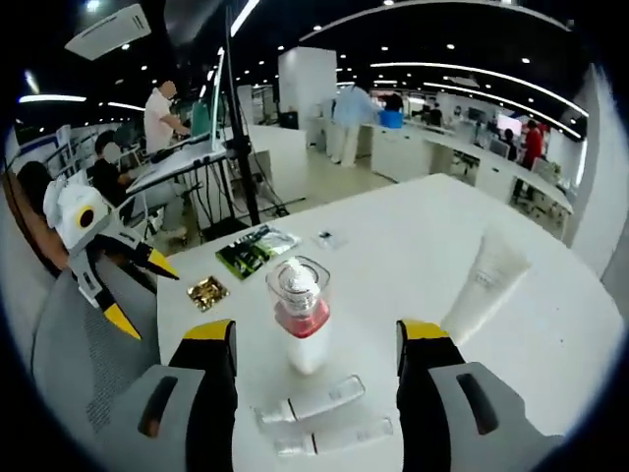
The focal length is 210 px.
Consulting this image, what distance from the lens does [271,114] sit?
4820mm

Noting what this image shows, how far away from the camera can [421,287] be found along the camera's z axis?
321 millimetres

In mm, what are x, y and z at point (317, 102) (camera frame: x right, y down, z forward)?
(37, -2856, 3961)

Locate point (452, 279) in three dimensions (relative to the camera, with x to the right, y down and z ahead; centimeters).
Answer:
(25.9, 9.1, 32.6)

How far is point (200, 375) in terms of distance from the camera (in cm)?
5.4

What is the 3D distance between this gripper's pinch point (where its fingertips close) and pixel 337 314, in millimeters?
175

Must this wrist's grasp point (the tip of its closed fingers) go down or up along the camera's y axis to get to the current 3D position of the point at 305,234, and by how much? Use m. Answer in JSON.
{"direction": "up", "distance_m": 0.050}

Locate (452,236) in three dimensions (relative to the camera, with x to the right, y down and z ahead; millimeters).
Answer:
(341, 11, 440)

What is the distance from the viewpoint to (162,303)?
11.17 inches

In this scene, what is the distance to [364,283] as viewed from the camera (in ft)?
1.104

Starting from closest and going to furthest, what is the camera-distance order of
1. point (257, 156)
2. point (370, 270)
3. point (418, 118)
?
point (370, 270)
point (257, 156)
point (418, 118)

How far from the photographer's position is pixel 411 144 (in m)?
2.235

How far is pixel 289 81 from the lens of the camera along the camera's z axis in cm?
374.7

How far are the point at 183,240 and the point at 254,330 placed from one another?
1777 millimetres

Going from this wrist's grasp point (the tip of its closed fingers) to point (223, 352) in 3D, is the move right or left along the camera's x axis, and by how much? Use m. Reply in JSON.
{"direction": "left", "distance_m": 0.051}

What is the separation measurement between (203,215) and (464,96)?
583.6 centimetres

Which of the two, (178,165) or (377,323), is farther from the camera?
(178,165)

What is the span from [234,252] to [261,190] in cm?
179.5

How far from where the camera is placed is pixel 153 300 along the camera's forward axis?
29.0 centimetres

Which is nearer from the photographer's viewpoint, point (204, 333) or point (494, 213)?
point (204, 333)

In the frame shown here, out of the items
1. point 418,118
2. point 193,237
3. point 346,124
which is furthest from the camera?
point 418,118

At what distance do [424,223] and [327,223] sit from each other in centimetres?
25.2

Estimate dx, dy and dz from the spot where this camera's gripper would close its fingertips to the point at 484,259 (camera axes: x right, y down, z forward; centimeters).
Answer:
(14.5, -3.0, 1.8)

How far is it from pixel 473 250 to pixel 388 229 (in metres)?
0.223

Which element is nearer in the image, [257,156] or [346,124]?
[257,156]

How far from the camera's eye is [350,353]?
235 mm

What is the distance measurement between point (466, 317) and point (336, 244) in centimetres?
29.4
